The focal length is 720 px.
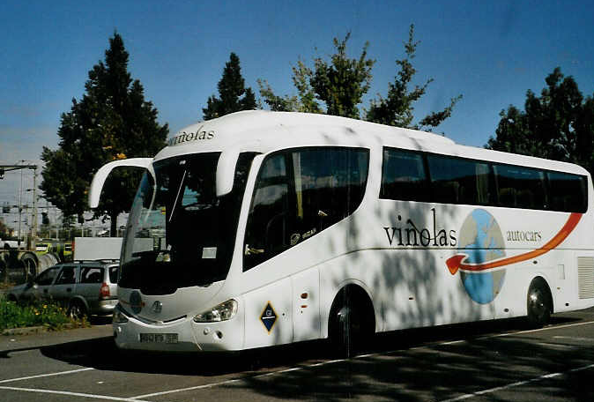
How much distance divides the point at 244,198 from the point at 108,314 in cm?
993

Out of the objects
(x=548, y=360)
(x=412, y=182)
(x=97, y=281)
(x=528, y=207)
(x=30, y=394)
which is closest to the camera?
(x=30, y=394)

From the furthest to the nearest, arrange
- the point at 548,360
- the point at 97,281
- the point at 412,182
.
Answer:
the point at 97,281 > the point at 412,182 > the point at 548,360

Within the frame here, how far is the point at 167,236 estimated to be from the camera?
10.3 metres

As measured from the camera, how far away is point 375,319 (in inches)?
465

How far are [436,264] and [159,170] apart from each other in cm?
541

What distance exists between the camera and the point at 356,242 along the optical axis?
37.6 feet

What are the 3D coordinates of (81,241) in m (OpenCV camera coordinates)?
(-11.90, 2.26, 40.00)

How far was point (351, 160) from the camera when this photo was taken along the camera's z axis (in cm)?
1168

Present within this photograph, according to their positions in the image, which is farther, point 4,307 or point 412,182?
point 4,307

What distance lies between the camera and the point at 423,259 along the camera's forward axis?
42.4ft

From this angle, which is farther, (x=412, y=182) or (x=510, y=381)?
(x=412, y=182)

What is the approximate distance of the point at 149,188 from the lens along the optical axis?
36.4ft

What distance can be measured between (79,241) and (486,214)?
2990 centimetres

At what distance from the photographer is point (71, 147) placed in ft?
94.3

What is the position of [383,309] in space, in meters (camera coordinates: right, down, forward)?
(1.45, 1.81, 11.98)

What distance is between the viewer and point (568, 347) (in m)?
12.3

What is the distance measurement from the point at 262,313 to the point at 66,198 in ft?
69.6

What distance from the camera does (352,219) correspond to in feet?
37.6

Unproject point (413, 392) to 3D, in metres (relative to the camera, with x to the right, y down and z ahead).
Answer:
(1.35, 2.21, 8.33)

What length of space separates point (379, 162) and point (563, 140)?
1291cm

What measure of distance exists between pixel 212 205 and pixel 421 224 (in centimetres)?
444
